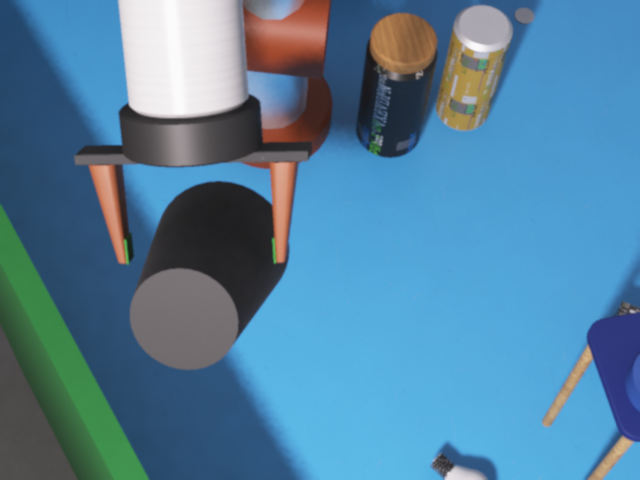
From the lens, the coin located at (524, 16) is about 124.6cm away.
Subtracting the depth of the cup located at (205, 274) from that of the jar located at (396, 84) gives 41.6cm.
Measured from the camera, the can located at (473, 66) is 108.1cm away.
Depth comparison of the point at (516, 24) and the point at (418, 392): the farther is the point at (516, 24).
